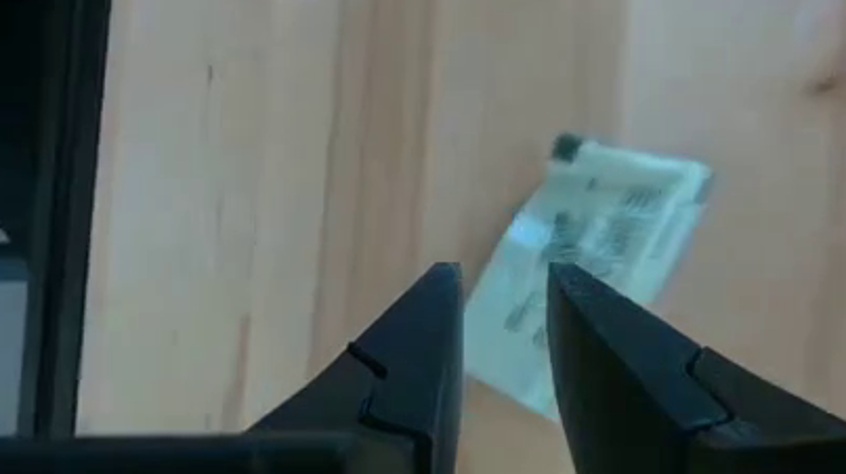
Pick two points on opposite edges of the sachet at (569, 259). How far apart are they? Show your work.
Physical size ≈ 3.3 cm
Opposite edges: (509, 225), (646, 303)
Size in pixels = sqrt((646 - 509)^2 + (303 - 225)^2) = 158 px
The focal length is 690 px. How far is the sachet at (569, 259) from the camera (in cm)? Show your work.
Depth = focal length * physical size / size in pixels = 690 * 3.3 / 158 = 14.4 cm
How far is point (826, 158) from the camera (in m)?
0.137
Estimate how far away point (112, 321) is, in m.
0.185
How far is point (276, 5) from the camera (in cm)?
17.6
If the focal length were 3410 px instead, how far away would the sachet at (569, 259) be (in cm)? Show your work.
Depth = focal length * physical size / size in pixels = 3410 * 3.3 / 158 = 71.2 cm
